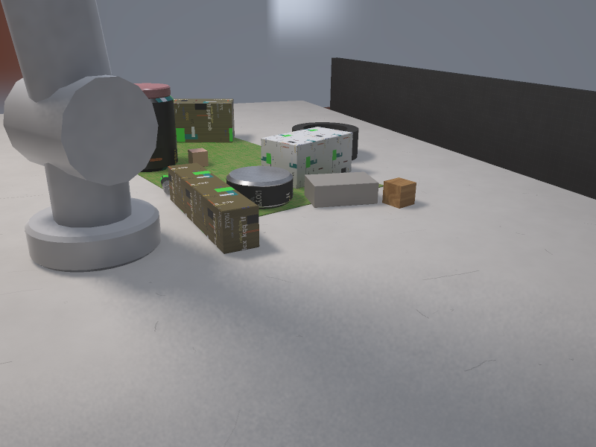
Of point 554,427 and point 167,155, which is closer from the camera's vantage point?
point 554,427

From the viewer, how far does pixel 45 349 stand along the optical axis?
362mm

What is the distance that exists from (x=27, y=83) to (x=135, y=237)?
160mm

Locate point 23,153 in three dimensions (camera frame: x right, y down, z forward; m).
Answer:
(-0.259, -0.067, 0.490)

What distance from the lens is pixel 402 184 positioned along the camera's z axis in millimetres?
647

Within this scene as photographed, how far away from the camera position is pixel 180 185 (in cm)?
61.2

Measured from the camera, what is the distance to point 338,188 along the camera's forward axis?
64.3 cm

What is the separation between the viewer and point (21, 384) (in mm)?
327

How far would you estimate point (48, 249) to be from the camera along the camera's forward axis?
1.531 feet

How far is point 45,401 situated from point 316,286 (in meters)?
0.226

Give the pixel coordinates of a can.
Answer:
[263,185]

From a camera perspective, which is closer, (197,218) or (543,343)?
(543,343)

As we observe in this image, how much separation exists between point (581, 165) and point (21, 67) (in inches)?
30.74

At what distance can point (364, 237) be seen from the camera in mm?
560

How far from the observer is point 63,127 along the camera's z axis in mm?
419

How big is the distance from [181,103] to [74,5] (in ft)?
1.804

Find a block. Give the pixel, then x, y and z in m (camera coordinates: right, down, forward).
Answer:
(340,189), at (0.053, -0.042, 0.644)

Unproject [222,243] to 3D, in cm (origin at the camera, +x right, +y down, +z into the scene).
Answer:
(-7.4, 1.9, 50.9)

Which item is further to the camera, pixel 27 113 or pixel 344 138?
pixel 344 138
